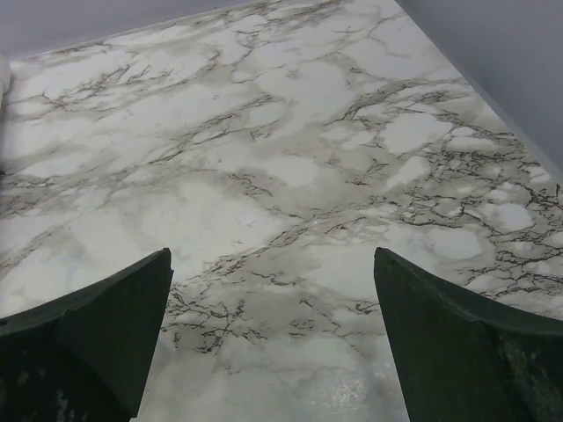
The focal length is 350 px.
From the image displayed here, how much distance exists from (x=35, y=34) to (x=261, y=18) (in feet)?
0.913

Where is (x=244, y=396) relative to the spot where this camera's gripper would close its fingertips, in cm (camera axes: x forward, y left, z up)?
(3.6, 1.6, -7.9)

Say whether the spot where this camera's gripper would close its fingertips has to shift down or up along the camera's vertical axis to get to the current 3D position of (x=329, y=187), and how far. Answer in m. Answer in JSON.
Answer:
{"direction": "up", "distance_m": 0.039}

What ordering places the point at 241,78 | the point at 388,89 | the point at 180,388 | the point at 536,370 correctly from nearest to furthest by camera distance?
1. the point at 536,370
2. the point at 180,388
3. the point at 388,89
4. the point at 241,78

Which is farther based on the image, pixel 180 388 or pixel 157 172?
pixel 157 172

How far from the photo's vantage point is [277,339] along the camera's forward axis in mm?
199

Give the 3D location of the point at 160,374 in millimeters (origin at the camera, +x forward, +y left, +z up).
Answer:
(196, 71, -92)

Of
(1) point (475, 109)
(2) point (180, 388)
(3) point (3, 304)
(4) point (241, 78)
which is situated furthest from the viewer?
(4) point (241, 78)

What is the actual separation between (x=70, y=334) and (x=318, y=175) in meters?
0.207

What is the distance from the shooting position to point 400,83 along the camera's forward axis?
1.026 ft

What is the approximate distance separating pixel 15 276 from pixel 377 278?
25.3 cm

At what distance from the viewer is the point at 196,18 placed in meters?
0.427

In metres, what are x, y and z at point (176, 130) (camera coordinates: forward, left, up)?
(0.311, 0.098, 0.075)

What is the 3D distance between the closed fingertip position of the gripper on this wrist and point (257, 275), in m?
0.078

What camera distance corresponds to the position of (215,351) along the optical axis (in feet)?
0.655

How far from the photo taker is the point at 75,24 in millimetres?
420

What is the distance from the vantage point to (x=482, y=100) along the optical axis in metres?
0.290

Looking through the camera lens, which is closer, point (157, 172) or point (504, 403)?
point (504, 403)

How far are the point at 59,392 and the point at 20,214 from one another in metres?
0.260

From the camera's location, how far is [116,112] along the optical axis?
1.108 ft

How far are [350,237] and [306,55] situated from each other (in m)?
0.218

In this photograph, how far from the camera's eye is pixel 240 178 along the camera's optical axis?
0.890ft

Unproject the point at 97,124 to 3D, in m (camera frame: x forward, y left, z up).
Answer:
(0.330, 0.181, 0.086)

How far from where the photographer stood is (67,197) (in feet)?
0.922

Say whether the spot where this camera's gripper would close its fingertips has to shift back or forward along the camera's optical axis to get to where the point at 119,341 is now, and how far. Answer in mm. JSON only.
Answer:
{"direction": "back", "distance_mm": 45}

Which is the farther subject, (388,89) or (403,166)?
(388,89)

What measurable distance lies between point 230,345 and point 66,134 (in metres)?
0.268
